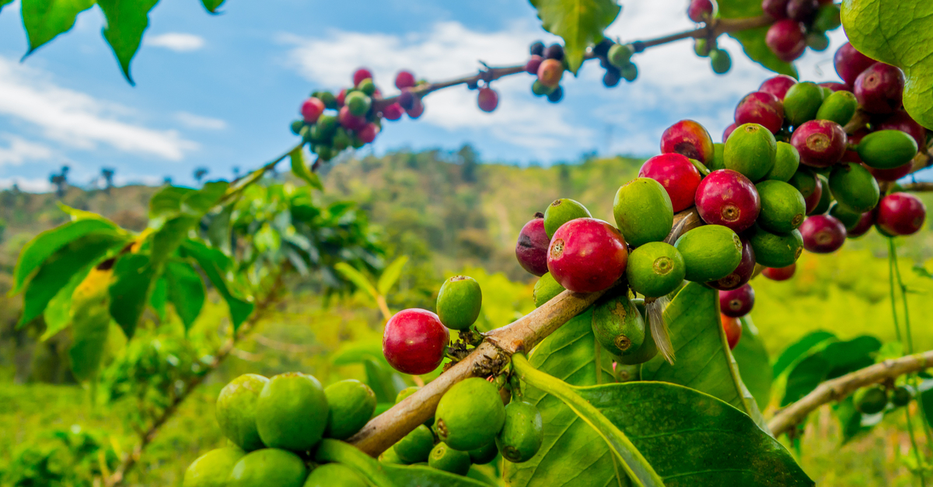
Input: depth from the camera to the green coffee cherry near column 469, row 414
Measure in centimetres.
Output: around 10.2 centimeters
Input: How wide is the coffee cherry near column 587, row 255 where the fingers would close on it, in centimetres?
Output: around 1.4 centimeters
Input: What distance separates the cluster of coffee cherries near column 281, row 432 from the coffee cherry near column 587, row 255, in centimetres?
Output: around 5.9 centimeters
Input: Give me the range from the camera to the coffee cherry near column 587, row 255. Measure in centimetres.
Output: around 11.0 centimeters
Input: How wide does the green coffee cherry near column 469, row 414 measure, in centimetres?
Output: around 1.1 centimeters
